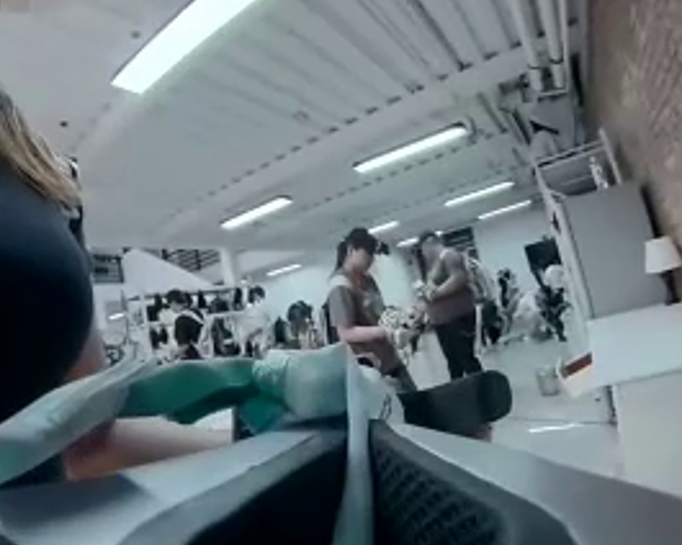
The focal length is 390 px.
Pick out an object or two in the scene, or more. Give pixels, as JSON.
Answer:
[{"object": "pouch", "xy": [160, 397]}]

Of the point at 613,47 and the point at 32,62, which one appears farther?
the point at 32,62

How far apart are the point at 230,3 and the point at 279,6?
2.073ft

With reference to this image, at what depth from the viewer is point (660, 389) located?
960 millimetres

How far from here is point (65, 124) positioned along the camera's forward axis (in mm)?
2548

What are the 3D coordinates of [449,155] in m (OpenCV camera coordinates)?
(1.130, -1.222, 3.856)

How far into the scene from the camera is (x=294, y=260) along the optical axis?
13.504 feet

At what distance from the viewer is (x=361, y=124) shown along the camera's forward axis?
11.407ft

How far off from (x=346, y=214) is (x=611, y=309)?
117.24 inches

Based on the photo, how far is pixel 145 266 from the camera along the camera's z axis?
4.372m

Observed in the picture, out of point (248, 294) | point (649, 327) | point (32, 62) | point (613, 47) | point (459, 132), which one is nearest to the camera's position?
point (649, 327)

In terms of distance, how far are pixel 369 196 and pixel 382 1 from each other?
7.662ft

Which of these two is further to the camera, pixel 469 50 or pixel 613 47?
pixel 469 50

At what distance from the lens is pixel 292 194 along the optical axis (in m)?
4.245

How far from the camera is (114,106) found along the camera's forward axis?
2527 millimetres

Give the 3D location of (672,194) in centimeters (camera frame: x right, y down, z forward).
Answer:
(164.8, -36.3, 153.5)

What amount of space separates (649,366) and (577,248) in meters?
1.367

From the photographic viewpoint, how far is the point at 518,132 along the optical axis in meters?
3.534
